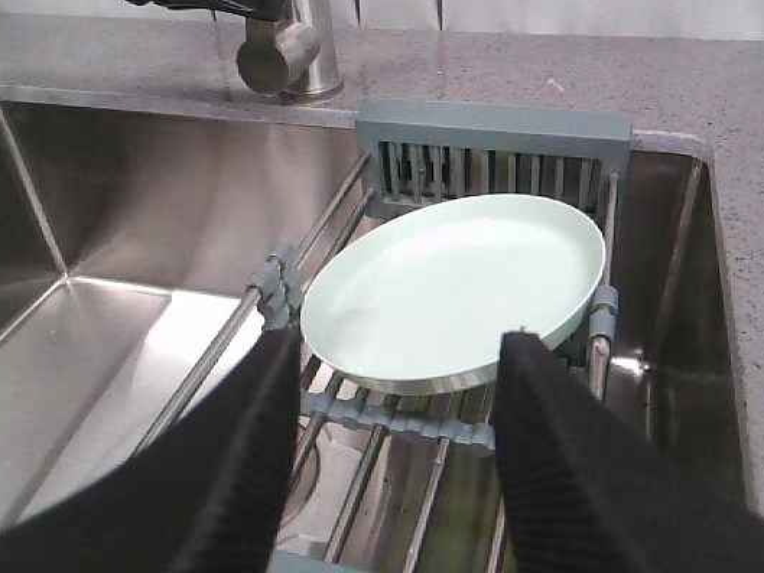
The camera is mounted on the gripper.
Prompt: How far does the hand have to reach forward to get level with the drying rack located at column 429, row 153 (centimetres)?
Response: Around 40.7 centimetres.

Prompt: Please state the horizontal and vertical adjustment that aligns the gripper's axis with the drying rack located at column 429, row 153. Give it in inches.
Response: Right by 1.0 inches / down by 3.5 inches.

